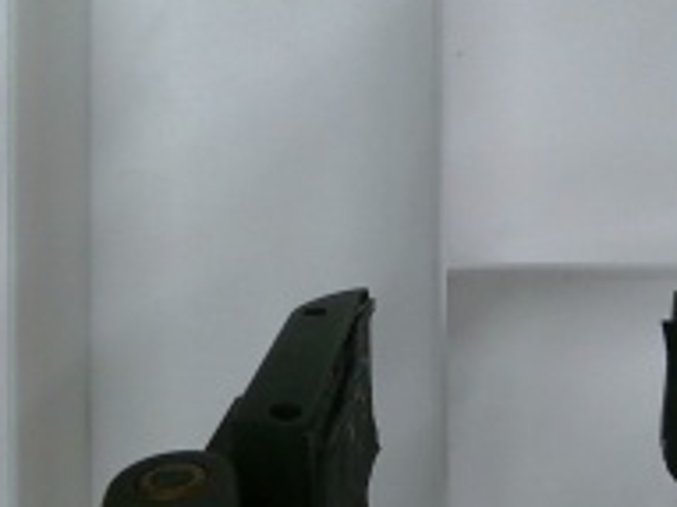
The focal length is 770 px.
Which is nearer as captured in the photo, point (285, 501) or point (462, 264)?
point (285, 501)

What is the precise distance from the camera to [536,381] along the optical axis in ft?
0.524

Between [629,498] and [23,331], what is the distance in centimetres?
12.8

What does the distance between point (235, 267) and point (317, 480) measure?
0.099m

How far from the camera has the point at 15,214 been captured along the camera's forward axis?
0.549 feet

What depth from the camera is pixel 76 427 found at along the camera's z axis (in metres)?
0.170

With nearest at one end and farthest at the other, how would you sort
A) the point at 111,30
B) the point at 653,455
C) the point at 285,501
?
the point at 285,501, the point at 653,455, the point at 111,30

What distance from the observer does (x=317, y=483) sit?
0.246 feet

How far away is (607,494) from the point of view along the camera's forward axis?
15.6 cm

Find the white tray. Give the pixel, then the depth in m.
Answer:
(40, 246), 0.172 m

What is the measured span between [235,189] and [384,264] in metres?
0.035

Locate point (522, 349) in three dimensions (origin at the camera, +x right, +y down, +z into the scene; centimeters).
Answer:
(4.0, 2.1, 16.1)

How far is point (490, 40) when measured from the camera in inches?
6.54

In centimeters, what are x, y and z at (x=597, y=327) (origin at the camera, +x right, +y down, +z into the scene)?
(5.6, 1.6, 15.9)

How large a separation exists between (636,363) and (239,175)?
0.309 ft

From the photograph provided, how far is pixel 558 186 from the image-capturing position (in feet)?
0.532

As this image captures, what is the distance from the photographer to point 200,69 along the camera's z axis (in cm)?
17.4
